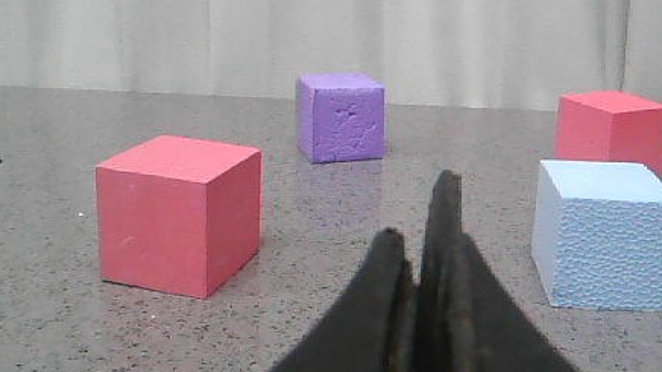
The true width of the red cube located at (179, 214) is 8 cm.
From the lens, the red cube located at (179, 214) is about 36 cm away.
